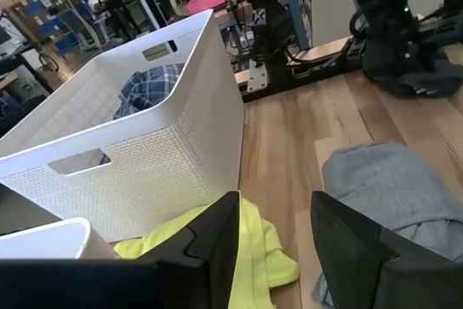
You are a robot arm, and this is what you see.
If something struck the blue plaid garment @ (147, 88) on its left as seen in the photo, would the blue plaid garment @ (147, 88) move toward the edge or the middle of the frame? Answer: The middle.
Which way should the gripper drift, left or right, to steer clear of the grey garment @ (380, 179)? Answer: Left.
